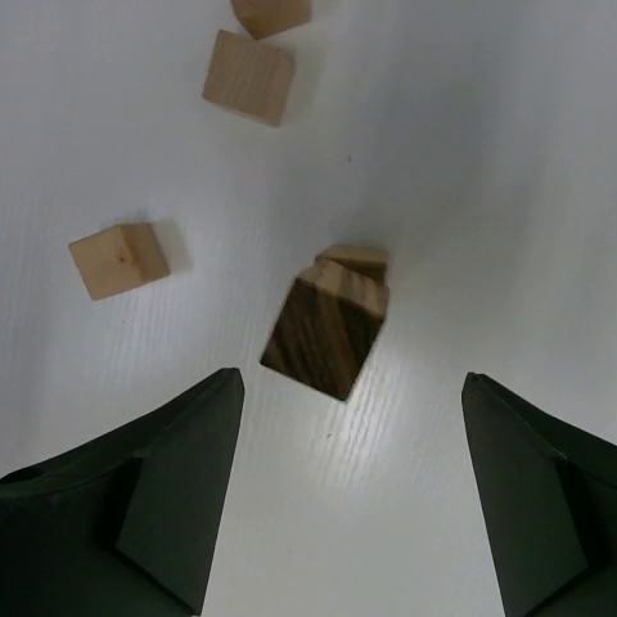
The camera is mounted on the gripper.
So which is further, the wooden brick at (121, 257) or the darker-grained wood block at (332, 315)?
Probably the wooden brick.

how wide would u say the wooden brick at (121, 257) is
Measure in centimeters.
I'd estimate 4.0 cm.

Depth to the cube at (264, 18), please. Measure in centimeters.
22.2 cm, roughly.

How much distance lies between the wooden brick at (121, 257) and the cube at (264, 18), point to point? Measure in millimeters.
The distance is about 127 mm.

